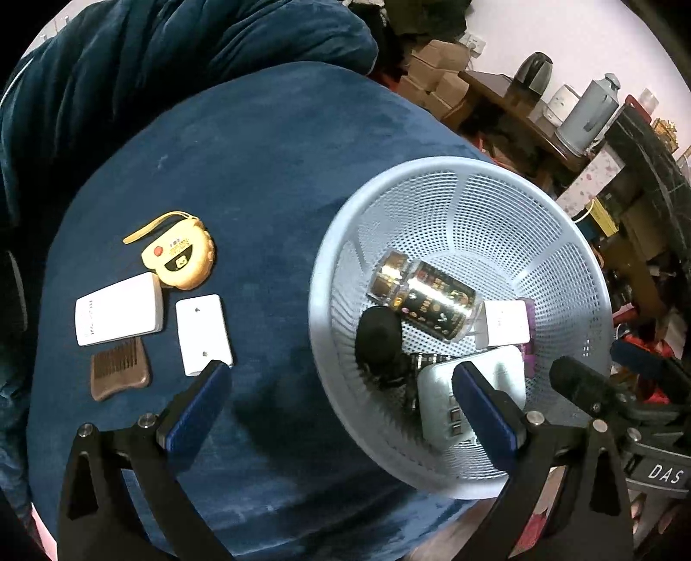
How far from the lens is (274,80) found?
1.220 feet

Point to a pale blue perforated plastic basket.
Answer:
(432, 173)

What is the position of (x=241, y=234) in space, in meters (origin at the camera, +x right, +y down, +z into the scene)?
(-0.103, -0.055, 0.247)

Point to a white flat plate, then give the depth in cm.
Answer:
(203,335), 19.3 cm

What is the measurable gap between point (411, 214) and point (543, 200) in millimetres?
132

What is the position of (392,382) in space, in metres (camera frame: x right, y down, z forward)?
(0.036, 0.072, 0.192)

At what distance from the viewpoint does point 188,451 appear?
0.204 ft

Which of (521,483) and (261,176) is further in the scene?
(261,176)

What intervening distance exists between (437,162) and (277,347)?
20.3 cm

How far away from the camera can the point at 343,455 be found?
17.7cm

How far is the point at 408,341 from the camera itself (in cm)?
21.2

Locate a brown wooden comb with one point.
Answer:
[121,373]

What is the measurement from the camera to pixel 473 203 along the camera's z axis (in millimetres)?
225

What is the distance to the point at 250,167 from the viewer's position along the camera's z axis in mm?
282

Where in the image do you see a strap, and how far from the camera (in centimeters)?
(150, 227), 23.2 centimeters

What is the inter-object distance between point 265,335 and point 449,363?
146mm

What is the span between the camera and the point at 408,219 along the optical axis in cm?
23.3

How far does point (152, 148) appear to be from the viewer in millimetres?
299

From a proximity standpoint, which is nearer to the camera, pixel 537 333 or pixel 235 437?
pixel 235 437

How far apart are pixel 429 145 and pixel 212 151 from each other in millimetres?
294

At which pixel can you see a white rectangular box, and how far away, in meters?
[119,309], 0.191 meters
